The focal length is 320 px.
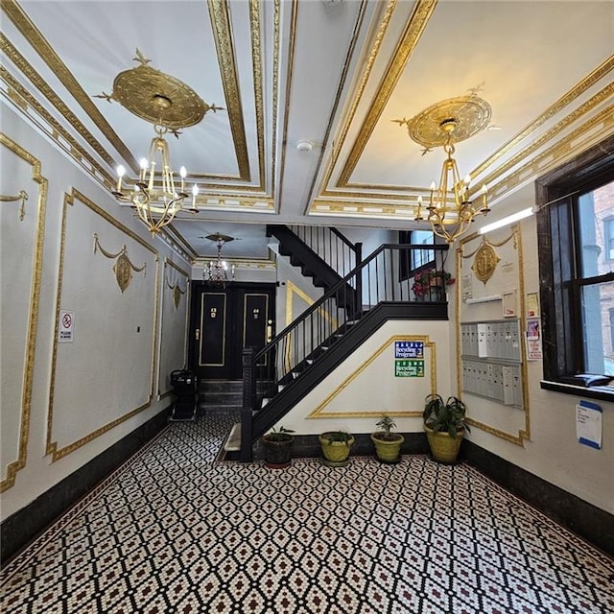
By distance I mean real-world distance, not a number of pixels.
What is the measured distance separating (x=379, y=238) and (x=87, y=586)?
6.37 metres

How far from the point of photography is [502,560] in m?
2.12

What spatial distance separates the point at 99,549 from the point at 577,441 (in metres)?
3.62

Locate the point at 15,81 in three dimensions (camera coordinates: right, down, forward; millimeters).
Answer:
(-1889, -1466, 2064)

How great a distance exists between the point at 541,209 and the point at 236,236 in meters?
4.41

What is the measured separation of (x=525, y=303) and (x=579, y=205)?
36.0 inches

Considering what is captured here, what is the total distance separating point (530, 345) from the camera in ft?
9.65

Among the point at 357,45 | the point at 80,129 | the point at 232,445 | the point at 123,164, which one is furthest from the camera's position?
the point at 232,445

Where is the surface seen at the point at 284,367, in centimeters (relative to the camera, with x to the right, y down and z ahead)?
(-42, 115, 600)

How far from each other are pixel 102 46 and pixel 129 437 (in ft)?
12.9

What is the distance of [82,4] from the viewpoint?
1616 millimetres

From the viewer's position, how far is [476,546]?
2266 mm

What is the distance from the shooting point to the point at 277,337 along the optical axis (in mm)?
4320

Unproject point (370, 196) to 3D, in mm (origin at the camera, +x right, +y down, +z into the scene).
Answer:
(781, -1357, 3896)

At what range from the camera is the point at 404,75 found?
6.78 ft

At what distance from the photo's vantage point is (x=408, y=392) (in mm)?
4160

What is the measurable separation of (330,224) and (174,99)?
2541 millimetres

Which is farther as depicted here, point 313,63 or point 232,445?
point 232,445

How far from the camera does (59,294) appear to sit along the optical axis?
262cm

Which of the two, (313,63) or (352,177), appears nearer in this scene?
(313,63)

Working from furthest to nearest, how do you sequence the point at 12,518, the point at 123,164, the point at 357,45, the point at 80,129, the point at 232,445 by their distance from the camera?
1. the point at 232,445
2. the point at 123,164
3. the point at 80,129
4. the point at 12,518
5. the point at 357,45

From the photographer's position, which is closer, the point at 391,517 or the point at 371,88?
the point at 371,88

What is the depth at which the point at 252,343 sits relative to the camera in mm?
7484
